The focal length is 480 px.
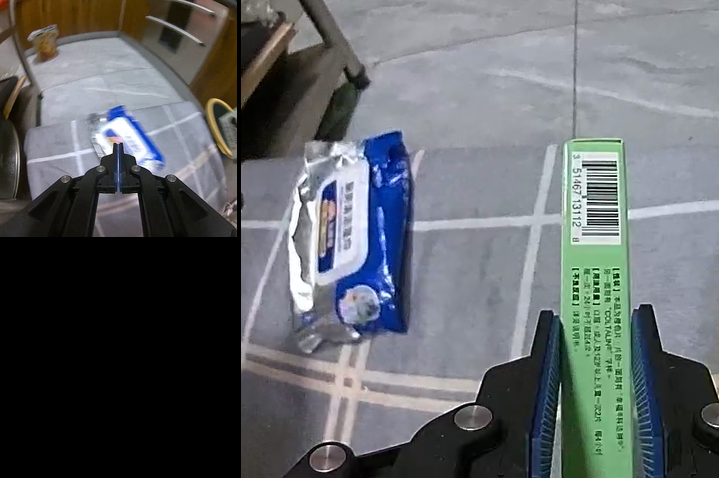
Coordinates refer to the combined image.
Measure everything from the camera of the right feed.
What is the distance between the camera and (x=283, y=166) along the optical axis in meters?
0.471

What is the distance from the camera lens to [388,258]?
344mm

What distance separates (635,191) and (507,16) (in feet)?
2.197

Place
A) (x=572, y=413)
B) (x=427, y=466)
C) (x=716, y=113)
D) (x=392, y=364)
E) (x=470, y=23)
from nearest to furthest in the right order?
1. (x=427, y=466)
2. (x=572, y=413)
3. (x=392, y=364)
4. (x=716, y=113)
5. (x=470, y=23)

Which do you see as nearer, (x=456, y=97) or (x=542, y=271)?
(x=542, y=271)

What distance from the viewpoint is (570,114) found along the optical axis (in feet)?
2.229

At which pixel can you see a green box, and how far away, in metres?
(596, 316), 0.120 metres

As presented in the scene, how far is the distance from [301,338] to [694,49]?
67.6cm

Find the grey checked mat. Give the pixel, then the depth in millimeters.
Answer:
(481, 239), 346 millimeters

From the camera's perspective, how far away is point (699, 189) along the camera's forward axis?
29.8 centimetres

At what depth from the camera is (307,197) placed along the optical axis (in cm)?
40.1

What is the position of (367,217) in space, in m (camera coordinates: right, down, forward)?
(-0.087, -0.015, 0.363)

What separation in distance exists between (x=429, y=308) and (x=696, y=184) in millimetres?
203

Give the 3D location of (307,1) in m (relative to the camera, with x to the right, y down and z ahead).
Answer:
(-0.317, -0.386, 0.716)

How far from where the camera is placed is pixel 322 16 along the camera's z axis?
749mm

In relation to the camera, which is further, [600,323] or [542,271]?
[542,271]

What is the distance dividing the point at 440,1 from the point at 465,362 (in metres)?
0.893

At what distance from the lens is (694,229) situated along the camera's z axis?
11.27 inches

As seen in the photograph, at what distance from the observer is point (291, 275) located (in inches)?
14.77
